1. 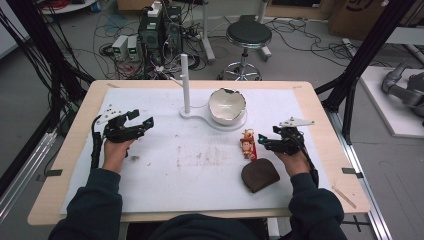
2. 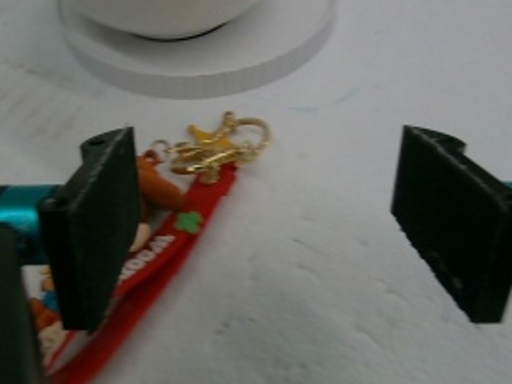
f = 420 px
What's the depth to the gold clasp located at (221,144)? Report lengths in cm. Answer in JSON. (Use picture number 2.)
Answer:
{"estimate_cm": 18}
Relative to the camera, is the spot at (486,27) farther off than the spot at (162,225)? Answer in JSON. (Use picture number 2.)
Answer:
{"estimate": true}
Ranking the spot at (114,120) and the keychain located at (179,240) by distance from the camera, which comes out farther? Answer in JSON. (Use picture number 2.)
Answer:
{"estimate": "spot at (114,120)"}
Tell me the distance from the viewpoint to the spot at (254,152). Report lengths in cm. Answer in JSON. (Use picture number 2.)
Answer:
{"estimate_cm": 18}
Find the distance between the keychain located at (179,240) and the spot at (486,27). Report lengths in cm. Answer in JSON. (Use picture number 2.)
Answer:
{"estimate_cm": 21}
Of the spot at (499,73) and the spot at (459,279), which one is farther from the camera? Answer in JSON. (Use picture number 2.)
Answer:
{"estimate": "spot at (499,73)"}
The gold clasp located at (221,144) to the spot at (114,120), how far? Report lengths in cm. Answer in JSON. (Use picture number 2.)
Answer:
{"estimate_cm": 6}
